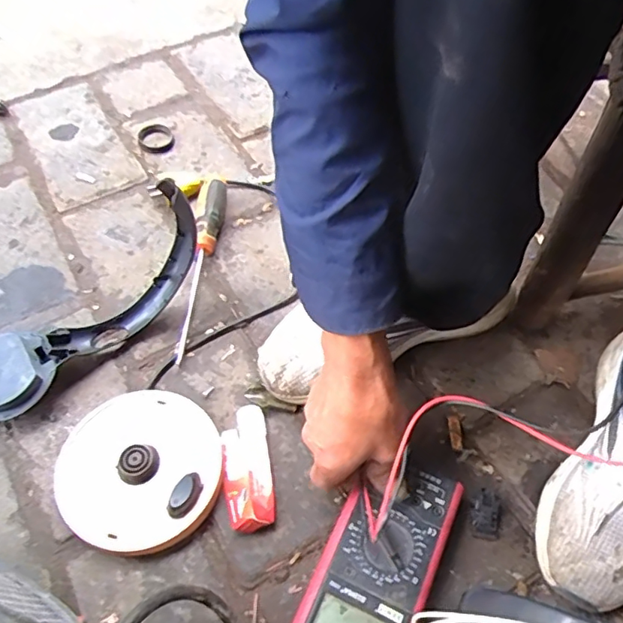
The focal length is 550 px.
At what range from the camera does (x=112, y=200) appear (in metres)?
0.700

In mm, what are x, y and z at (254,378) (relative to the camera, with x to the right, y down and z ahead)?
(-58, 69, 555)

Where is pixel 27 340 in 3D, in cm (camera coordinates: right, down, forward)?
(-28.3, 2.9, 54.6)

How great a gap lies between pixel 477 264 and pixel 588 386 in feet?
0.946

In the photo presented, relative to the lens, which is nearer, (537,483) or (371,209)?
(371,209)

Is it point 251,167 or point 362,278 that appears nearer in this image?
point 362,278

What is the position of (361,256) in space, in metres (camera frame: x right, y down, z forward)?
(0.032, -0.034, 0.344)

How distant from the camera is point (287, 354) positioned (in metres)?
0.528

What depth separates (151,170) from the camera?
2.383 feet

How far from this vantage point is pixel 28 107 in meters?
0.822

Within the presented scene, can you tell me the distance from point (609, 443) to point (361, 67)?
0.364m

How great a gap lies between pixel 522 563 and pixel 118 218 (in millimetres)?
580

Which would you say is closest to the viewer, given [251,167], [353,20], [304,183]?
[353,20]

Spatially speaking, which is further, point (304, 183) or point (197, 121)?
point (197, 121)

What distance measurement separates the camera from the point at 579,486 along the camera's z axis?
1.472 ft

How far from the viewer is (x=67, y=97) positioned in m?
0.820

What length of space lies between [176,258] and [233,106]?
0.343 meters

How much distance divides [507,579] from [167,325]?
412 mm

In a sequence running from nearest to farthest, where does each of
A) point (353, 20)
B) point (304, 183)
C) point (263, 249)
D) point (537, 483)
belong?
1. point (353, 20)
2. point (304, 183)
3. point (537, 483)
4. point (263, 249)

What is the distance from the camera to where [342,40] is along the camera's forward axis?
291 millimetres

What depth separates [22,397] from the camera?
511 mm

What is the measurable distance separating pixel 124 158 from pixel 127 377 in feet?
1.081

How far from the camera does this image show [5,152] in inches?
30.11
